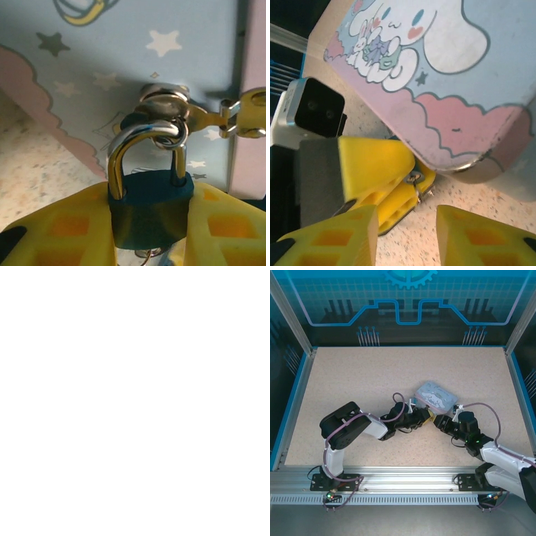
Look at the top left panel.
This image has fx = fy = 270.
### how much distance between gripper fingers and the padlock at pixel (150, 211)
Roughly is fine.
about 2cm

